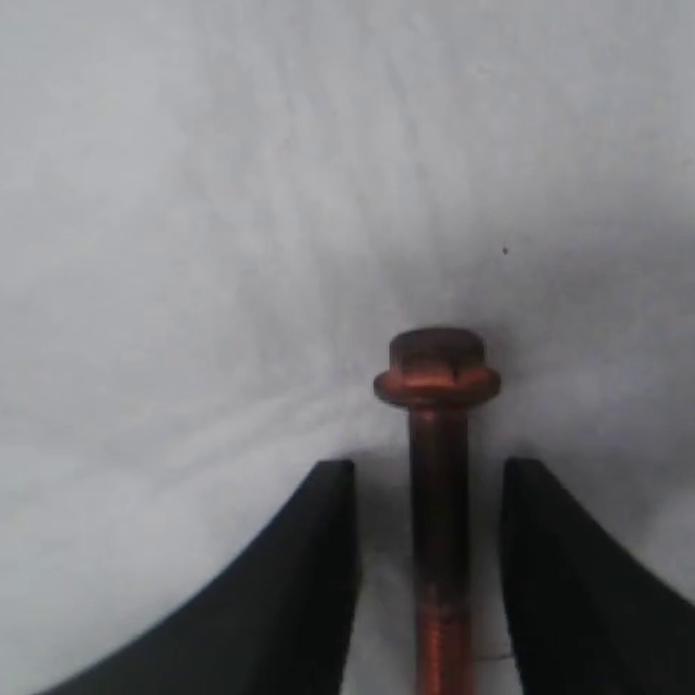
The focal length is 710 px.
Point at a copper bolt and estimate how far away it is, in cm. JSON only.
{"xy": [439, 377], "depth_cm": 10.6}
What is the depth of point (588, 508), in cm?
12.8
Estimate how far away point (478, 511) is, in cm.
12.7
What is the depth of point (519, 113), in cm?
11.9
